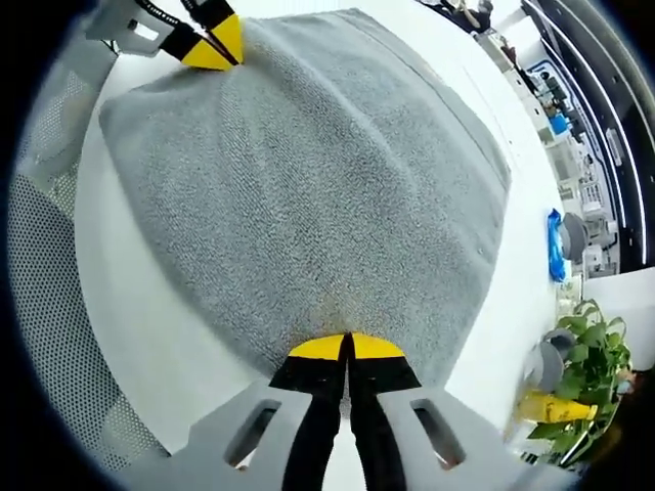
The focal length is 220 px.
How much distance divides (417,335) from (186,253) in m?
0.153

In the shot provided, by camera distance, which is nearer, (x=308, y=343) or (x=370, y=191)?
(x=308, y=343)

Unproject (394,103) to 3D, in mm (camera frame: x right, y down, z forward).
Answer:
(49, -121, 164)

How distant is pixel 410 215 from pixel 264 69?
0.505 feet

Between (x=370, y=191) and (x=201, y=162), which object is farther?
(x=370, y=191)

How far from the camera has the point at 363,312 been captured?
12.3 centimetres

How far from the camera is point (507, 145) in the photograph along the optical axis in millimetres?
277

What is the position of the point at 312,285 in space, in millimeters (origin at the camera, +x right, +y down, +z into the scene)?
(-15, 26, 115)

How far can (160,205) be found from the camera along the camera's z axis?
8.7 cm

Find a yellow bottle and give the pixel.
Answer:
(553, 408)

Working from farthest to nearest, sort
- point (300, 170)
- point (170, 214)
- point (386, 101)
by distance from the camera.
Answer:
point (386, 101) > point (300, 170) > point (170, 214)

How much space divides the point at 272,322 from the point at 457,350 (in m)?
0.158

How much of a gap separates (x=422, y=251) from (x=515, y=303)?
8.00 inches

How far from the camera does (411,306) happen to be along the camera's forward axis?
5.38 inches

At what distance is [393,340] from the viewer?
128 millimetres

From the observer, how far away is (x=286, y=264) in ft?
0.365

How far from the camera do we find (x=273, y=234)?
0.363ft

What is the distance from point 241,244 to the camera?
0.340ft
